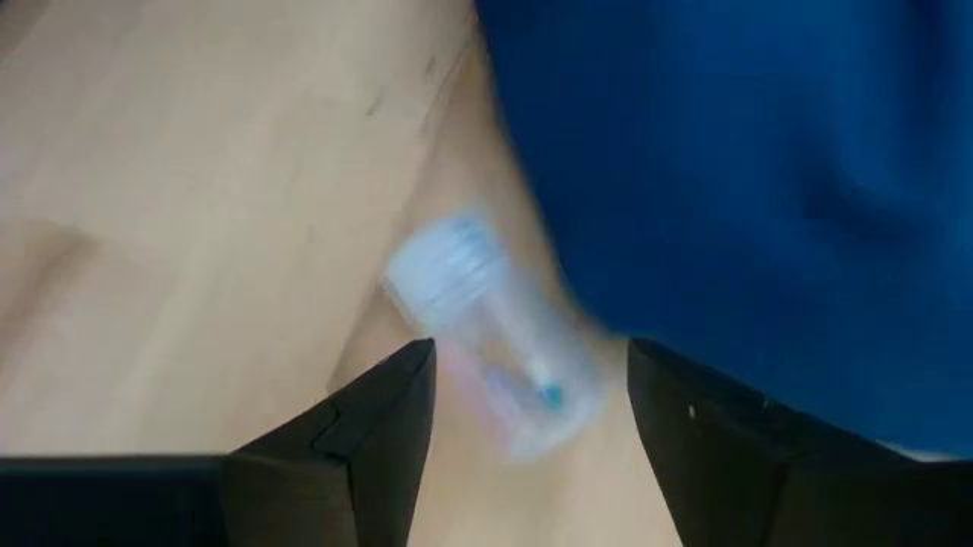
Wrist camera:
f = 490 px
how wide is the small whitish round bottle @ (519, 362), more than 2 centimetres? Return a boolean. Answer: true
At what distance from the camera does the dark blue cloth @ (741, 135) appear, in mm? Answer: 101 millimetres
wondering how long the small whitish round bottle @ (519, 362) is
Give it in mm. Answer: 77 millimetres
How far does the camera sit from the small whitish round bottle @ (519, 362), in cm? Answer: 15.0 centimetres
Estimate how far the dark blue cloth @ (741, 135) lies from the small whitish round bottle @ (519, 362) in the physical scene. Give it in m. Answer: 0.085 metres
